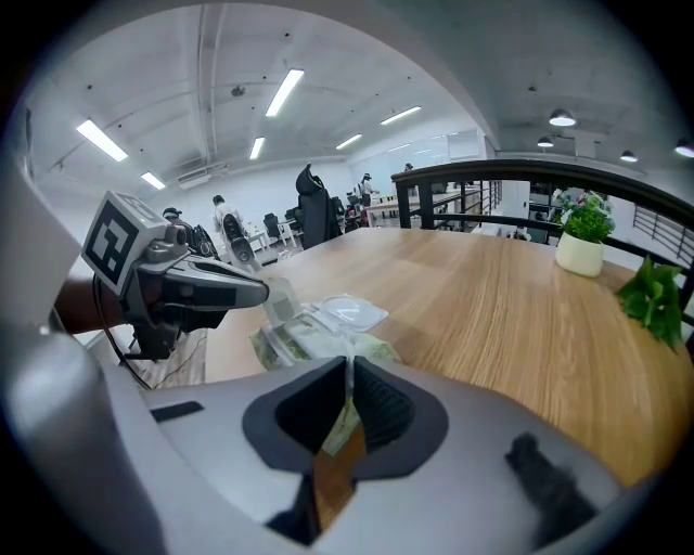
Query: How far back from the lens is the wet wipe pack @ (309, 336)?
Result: 0.15 m.
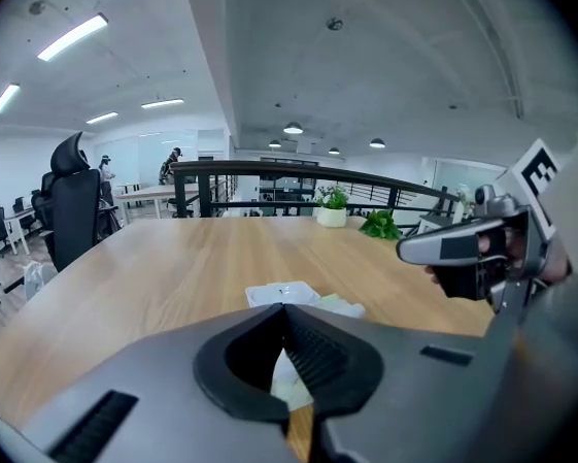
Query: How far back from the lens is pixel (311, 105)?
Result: 3.96 m.
